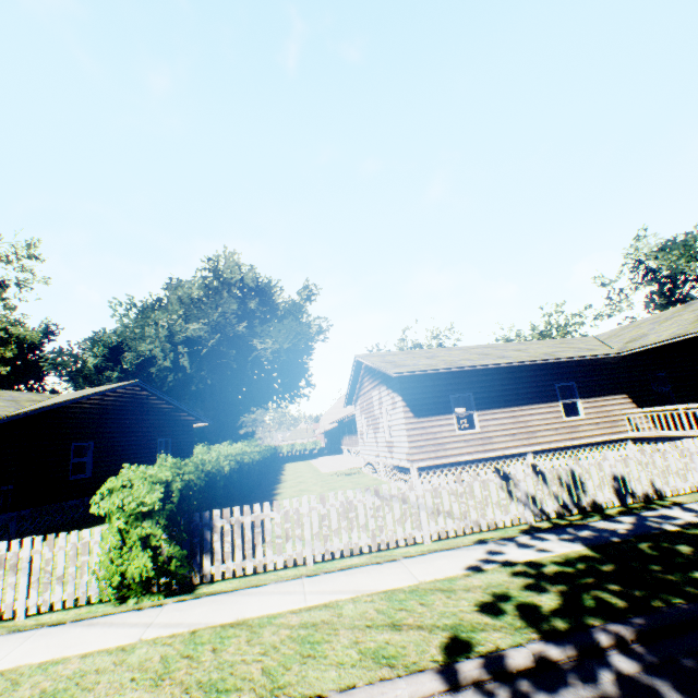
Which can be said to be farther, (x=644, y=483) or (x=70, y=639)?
(x=644, y=483)

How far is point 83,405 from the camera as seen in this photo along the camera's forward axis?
658 inches

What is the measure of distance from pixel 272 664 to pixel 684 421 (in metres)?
16.4

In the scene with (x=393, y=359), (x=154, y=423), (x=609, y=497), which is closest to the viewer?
(x=609, y=497)

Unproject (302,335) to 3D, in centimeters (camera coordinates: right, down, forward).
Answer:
(-540, -159, 4066)

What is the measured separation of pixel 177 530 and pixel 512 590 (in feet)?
19.3

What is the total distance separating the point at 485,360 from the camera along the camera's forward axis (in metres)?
14.6

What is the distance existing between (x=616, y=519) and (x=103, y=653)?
29.8 feet

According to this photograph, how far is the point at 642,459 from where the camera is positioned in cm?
874

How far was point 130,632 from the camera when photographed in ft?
16.2

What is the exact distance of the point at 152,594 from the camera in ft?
19.7

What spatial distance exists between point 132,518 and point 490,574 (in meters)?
6.03

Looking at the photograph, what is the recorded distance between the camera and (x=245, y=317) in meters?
46.7

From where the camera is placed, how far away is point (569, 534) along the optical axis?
666 centimetres

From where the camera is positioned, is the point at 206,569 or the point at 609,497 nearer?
the point at 206,569

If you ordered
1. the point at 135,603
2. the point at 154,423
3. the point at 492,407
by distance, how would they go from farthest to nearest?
the point at 154,423
the point at 492,407
the point at 135,603

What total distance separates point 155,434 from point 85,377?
25.7 m

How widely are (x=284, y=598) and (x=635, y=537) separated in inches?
242

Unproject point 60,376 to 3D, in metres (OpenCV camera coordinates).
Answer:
(-30.87, 2.98, 37.34)

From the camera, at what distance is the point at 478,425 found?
14.3 metres

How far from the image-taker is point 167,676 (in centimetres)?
381

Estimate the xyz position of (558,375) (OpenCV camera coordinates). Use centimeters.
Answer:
(935, 119, 1554)

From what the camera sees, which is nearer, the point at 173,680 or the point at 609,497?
the point at 173,680
